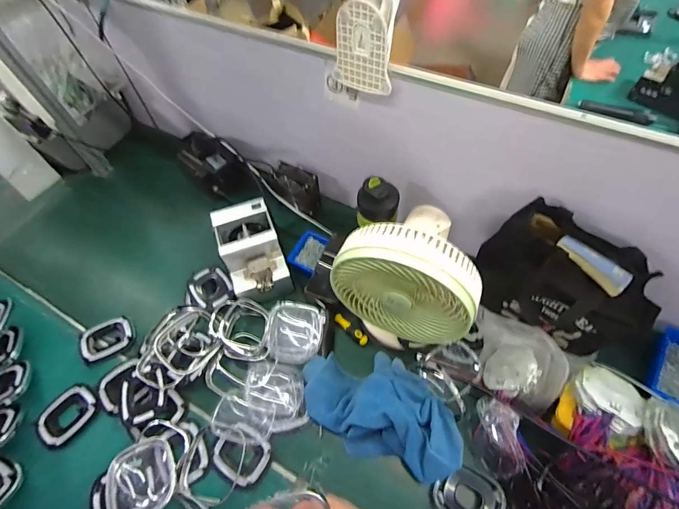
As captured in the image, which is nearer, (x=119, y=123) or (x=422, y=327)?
(x=422, y=327)

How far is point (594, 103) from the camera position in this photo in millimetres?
1116

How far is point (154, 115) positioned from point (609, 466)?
133.7 cm

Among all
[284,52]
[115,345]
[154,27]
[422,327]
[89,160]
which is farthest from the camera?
[284,52]

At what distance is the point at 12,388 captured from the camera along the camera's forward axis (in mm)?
693

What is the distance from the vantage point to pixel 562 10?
3.539 ft

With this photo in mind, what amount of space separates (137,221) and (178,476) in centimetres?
77.1

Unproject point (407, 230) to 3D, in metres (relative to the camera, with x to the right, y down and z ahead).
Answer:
(0.094, -0.033, 0.476)

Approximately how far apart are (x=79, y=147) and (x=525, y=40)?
1480mm

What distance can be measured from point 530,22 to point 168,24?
1153 millimetres

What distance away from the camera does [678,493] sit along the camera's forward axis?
1.528 feet

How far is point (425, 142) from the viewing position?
91.4 cm

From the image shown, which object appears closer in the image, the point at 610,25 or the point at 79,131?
the point at 79,131

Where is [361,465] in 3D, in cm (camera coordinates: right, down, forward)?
(4.0, 38.9, 63.6)

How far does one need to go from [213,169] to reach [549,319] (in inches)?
32.53

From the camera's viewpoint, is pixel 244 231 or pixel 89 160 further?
pixel 89 160

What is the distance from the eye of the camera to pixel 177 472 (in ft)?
1.993

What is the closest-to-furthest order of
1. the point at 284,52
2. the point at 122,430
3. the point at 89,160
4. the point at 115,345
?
the point at 122,430
the point at 115,345
the point at 89,160
the point at 284,52

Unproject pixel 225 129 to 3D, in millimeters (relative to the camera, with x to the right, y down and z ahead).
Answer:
(-413, -454, 1254)

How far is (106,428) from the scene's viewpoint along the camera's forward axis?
0.681 meters

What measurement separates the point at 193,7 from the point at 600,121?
113.0 centimetres

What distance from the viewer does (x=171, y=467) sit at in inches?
23.78

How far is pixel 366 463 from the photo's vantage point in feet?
2.089
